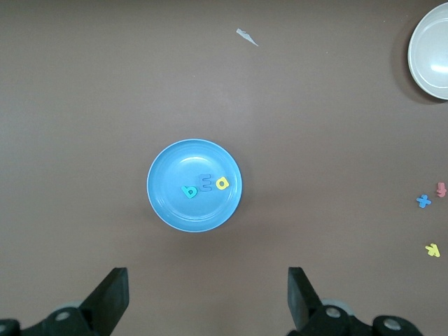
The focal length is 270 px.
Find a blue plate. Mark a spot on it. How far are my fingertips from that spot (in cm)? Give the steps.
Where the fingertips would meet: pixel (209, 273), depth ≈ 16.4 cm
Blue plate: pixel (194, 183), depth ≈ 58.3 cm
Ahead = object depth − fingertip depth = 58.3 − 16.4 = 41.9 cm
Right of the fingertips ≈ -5.7 cm
Down from the fingertips ≈ -3.5 cm
Straight-line distance = √(ahead² + right² + down²) = √(41.9² + (-5.7)² + (-3.5)²) = 42.4 cm
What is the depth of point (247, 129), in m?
0.582
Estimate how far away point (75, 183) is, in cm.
57.9
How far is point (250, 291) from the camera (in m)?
0.623
